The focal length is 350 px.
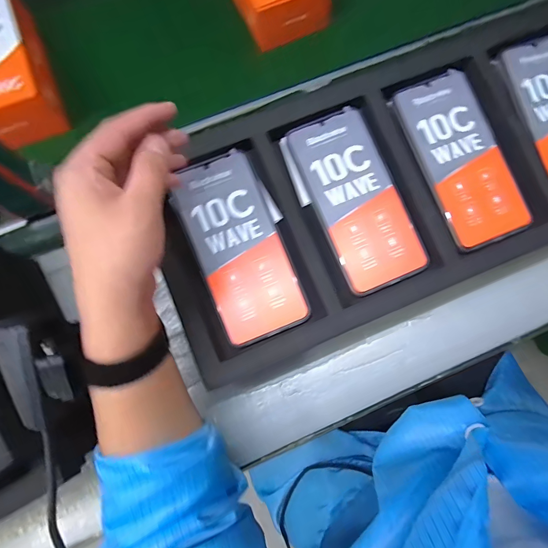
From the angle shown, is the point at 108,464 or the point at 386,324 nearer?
the point at 108,464

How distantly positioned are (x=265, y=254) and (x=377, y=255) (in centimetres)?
10.4

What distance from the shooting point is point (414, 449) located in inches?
11.76

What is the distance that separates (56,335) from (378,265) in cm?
25.2

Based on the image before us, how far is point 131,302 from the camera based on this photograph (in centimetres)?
22.3

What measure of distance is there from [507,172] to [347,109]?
0.550ft

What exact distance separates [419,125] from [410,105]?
2.2 cm

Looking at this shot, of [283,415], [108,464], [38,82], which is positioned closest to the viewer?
[108,464]

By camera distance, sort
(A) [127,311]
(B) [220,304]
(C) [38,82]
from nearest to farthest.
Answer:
(A) [127,311]
(B) [220,304]
(C) [38,82]

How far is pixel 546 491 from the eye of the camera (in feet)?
0.72

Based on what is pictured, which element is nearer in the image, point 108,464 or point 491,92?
point 108,464

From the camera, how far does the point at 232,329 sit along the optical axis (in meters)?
0.32

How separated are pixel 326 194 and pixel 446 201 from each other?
116 millimetres

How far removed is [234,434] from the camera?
38.5 cm

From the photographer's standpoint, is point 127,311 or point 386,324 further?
point 386,324

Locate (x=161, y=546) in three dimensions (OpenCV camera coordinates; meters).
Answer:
(-0.080, 0.197, 0.251)

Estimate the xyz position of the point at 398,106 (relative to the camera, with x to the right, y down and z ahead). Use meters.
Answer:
(0.125, -0.164, 0.347)

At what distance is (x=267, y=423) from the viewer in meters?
0.38

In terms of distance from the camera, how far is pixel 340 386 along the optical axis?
384mm

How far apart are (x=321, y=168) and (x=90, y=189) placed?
0.20 metres

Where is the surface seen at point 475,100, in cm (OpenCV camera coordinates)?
(20.4, -17.4, 34.4)

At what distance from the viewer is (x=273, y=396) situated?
1.267ft

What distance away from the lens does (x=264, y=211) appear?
1.101ft
